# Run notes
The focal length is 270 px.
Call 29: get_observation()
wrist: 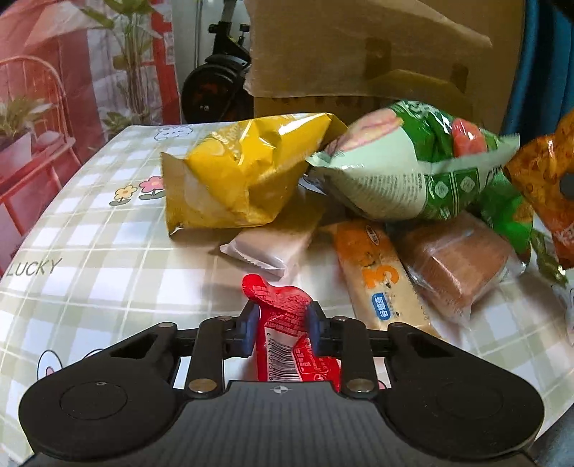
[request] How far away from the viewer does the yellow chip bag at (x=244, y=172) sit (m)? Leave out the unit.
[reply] 0.159
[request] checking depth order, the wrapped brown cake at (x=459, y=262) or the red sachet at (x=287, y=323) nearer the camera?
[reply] red sachet
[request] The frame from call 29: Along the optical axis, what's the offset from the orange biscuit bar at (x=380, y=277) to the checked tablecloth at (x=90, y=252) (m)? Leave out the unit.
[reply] 0.048
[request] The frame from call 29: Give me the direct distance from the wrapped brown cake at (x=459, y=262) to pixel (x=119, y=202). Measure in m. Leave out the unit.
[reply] 0.350
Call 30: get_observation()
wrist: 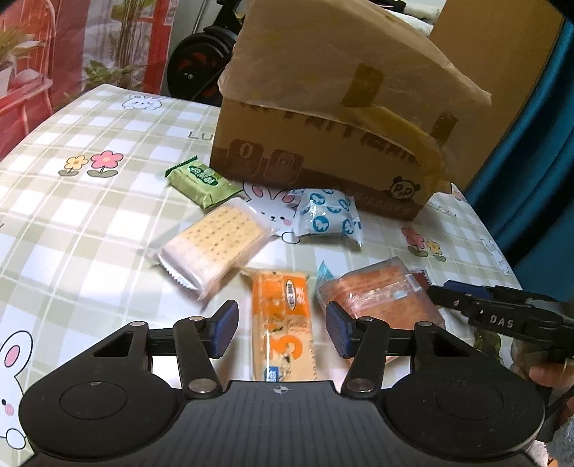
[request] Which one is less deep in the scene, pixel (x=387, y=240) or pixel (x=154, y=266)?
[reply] pixel (x=154, y=266)
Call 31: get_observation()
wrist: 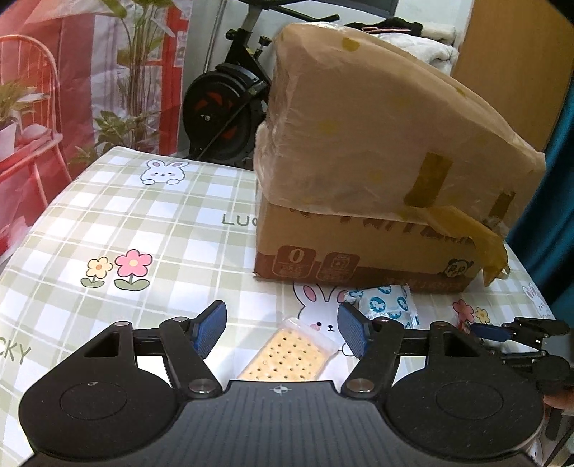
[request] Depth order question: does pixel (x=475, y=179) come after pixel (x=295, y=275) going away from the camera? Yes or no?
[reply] No
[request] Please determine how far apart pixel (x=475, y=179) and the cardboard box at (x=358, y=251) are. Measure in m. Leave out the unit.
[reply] 0.135
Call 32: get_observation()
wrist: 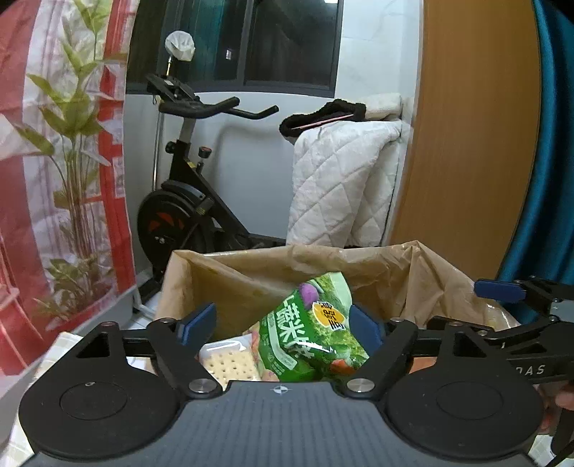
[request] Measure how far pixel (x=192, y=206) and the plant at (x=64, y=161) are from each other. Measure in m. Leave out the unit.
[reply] 0.588
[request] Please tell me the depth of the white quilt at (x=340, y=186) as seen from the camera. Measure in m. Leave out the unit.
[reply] 0.707
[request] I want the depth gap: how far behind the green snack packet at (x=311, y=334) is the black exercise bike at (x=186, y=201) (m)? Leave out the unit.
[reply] 0.880
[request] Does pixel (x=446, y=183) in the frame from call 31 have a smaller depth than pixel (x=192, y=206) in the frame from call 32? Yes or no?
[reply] Yes
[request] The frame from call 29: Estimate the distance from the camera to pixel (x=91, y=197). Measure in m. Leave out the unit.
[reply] 0.288
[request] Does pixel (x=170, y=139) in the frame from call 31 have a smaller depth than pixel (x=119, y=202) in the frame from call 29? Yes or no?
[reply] No
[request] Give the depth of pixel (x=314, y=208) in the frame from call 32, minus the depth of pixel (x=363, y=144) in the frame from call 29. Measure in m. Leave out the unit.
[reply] 0.610
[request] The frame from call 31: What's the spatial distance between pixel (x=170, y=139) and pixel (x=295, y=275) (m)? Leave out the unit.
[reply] 1.003
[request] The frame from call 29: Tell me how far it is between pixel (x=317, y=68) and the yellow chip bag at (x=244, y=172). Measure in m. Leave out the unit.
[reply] 0.173
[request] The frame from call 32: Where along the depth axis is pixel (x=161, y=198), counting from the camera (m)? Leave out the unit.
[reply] 1.137
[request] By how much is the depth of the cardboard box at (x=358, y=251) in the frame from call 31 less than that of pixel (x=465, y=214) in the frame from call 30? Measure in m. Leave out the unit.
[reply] 0.258
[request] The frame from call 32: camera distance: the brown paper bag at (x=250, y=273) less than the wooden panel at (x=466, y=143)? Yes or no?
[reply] Yes
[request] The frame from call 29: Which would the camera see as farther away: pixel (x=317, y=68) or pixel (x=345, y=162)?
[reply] pixel (x=317, y=68)
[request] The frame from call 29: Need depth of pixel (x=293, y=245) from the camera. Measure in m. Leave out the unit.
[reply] 0.206
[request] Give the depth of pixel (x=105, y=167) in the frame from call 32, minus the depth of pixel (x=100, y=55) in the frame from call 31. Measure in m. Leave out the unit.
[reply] 0.239
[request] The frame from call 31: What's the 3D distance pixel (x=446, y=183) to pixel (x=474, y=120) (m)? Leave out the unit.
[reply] 0.062
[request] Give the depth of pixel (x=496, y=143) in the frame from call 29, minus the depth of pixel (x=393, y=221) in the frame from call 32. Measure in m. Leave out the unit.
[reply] -0.460
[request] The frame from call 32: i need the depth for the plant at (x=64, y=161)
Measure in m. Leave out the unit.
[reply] 0.585
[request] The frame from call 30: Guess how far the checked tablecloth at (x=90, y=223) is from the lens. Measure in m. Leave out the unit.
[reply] 0.205
